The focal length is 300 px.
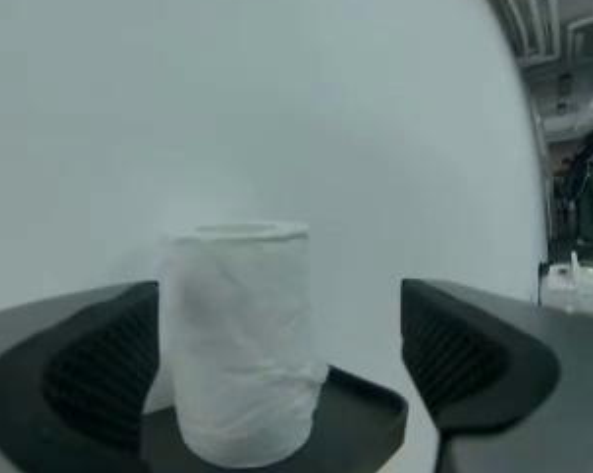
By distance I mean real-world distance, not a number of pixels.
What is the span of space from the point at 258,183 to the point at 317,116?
7.4 cm

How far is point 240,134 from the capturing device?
156 mm

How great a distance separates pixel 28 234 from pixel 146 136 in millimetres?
66

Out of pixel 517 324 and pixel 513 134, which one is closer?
pixel 517 324

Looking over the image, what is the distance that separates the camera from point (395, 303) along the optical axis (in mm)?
288

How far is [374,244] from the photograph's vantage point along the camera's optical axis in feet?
0.841

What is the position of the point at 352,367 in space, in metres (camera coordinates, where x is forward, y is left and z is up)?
(0.245, -0.045, -0.108)

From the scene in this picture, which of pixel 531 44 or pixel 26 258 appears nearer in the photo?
pixel 26 258

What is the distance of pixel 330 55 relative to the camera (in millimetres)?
208

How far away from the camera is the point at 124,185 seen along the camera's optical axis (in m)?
0.117

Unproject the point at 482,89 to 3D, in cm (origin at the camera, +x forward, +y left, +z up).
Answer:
(65.6, -51.3, 36.2)

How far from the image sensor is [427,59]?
365mm

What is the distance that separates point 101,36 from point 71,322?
0.401ft

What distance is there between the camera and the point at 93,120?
0.102 meters

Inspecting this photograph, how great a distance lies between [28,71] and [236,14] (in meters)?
0.123

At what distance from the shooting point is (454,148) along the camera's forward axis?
0.427 meters
